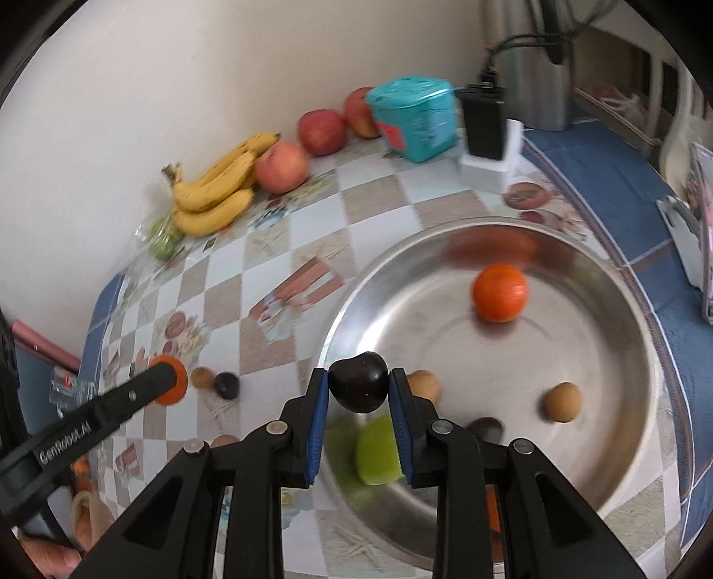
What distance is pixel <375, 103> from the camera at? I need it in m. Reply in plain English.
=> Estimated at 0.237 meters.
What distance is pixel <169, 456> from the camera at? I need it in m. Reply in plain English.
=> Estimated at 0.230 meters.
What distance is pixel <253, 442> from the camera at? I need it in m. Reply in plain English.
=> Estimated at 0.070 meters.
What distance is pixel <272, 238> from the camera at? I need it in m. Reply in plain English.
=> Estimated at 0.310 meters.
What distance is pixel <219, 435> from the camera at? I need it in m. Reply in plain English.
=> Estimated at 0.221 meters.
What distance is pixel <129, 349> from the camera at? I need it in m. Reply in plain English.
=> Estimated at 0.355 meters.
